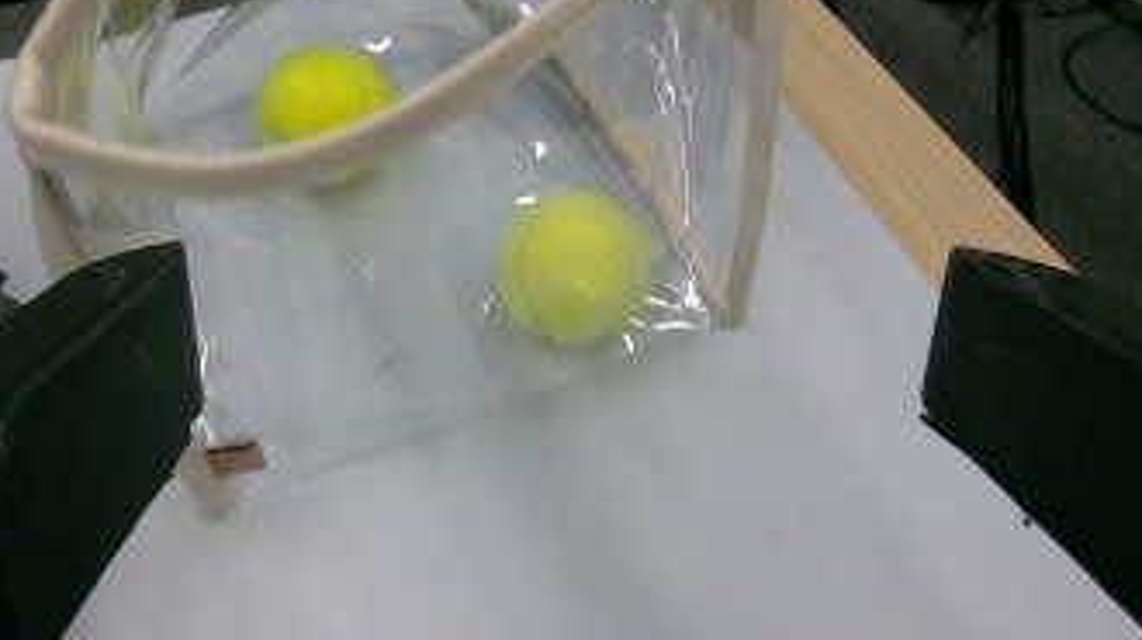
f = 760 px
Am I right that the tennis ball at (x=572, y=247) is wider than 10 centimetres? no
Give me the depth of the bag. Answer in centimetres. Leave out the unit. 37.0
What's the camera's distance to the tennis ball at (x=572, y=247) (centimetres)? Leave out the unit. 30.1
